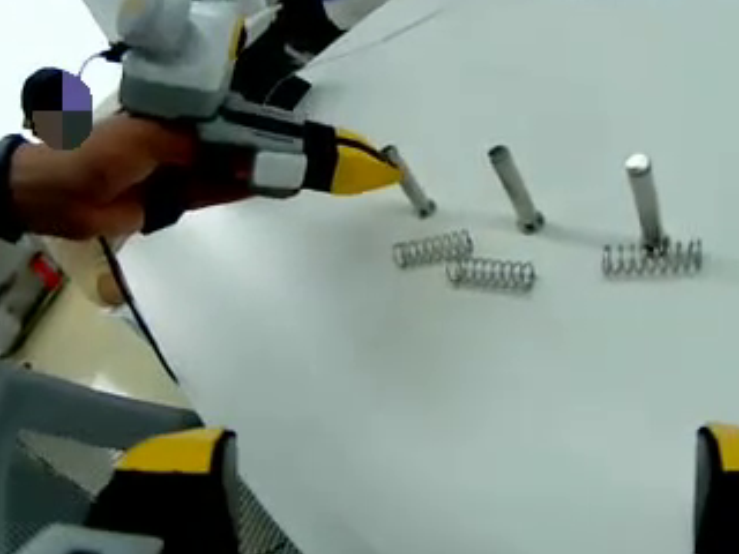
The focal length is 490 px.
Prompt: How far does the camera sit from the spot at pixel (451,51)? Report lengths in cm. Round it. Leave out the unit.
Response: 52

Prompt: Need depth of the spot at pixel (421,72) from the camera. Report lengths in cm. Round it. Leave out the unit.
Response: 52

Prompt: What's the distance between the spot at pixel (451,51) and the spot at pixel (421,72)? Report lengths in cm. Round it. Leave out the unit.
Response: 5

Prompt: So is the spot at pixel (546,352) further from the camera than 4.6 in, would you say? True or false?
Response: True.

